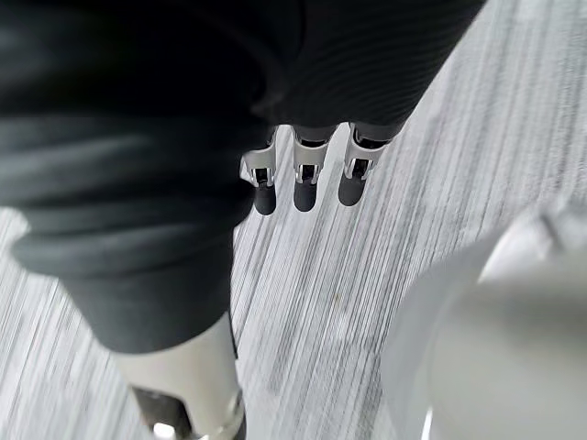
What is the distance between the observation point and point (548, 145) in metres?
0.451

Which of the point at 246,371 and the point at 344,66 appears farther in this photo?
the point at 246,371

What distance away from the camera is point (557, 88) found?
456mm

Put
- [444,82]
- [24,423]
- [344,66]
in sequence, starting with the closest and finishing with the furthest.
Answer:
[344,66] < [444,82] < [24,423]

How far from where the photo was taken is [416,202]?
521 mm

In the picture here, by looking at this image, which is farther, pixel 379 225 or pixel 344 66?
pixel 379 225

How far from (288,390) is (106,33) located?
640 millimetres

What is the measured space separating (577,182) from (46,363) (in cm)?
146.6

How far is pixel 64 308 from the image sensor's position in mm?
939

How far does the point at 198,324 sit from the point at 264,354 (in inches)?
23.72

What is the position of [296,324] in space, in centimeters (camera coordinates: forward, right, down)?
(58.4, 2.3, 19.6)

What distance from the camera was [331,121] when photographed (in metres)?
0.070

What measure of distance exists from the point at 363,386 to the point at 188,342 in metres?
0.551

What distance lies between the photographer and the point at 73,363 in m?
0.870

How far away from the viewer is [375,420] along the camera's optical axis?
19.45 inches

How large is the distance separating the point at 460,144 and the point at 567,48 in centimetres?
23.0

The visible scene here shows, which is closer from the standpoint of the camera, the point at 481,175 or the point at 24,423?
the point at 481,175

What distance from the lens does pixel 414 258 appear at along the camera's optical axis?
508 mm

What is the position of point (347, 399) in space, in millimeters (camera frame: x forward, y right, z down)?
(520, 114, 315)

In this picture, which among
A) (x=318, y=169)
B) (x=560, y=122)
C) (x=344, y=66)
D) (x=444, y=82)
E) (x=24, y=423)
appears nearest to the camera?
(x=344, y=66)

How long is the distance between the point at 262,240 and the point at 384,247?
0.271 meters

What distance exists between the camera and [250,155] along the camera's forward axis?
12.3 centimetres

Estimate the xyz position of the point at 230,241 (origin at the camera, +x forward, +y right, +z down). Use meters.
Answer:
(0.057, -0.011, 0.002)
